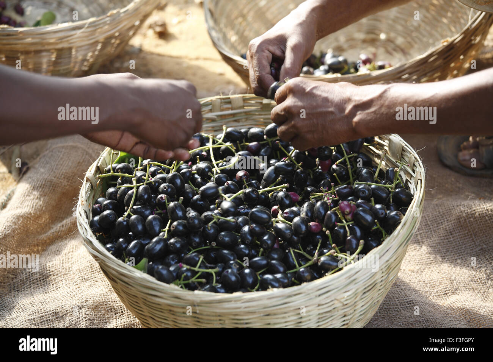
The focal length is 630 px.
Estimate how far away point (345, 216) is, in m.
0.711
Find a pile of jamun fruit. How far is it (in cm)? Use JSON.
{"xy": [247, 212], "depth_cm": 73.4}
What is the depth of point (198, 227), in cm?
69.5
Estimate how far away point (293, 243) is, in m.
0.706
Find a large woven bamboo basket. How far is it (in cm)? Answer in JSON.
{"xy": [271, 304], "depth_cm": 62.1}
